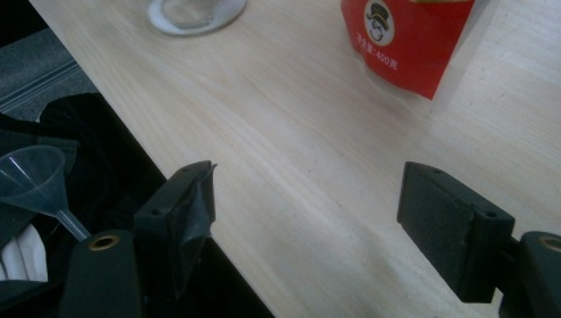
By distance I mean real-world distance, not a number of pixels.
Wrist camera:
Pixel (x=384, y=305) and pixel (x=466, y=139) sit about 9 cm from each other.
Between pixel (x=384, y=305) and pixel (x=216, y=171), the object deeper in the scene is pixel (x=216, y=171).
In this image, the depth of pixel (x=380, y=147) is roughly 15 cm.
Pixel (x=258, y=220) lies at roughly 13 cm from the camera.
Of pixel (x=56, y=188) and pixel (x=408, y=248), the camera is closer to pixel (x=408, y=248).
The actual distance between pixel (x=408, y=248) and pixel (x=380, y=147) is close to 5 cm.
